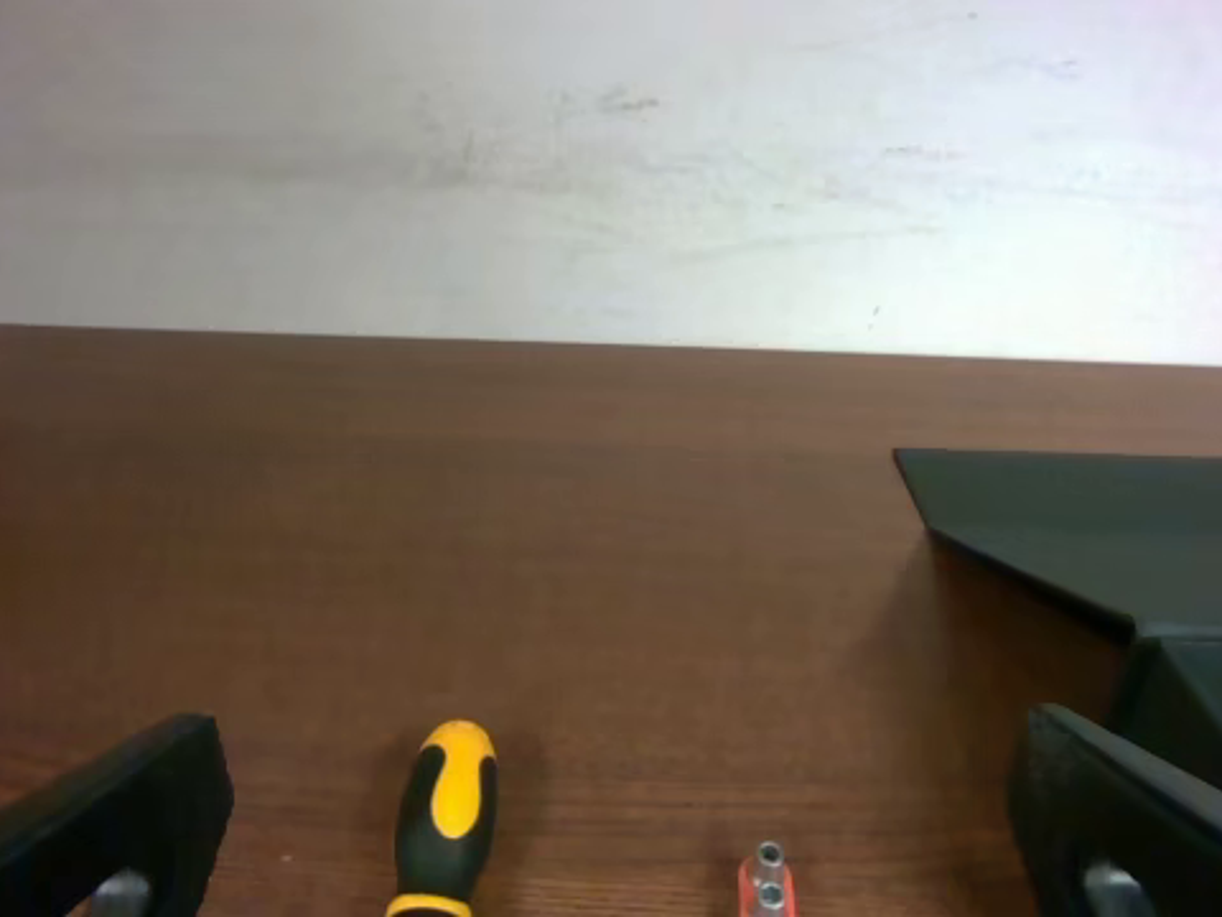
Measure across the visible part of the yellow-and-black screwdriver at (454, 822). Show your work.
Real size ≈ 2.7 cm
Opposite edges: (401, 815), (492, 827)
Apparent size = sqrt((492 - 401)^2 + (827 - 815)^2) = 92 px
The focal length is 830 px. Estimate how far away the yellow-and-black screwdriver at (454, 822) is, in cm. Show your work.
Depth = focal length * real size / apparent size = 830 * 2.7 / 92 = 24.4 cm
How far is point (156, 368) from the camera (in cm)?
58.1
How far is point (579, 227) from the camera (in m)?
0.586
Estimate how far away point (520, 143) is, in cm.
55.9
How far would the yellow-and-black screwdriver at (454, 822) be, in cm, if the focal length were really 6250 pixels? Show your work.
Depth = focal length * real size / apparent size = 6250 * 2.7 / 92 = 183.4 cm
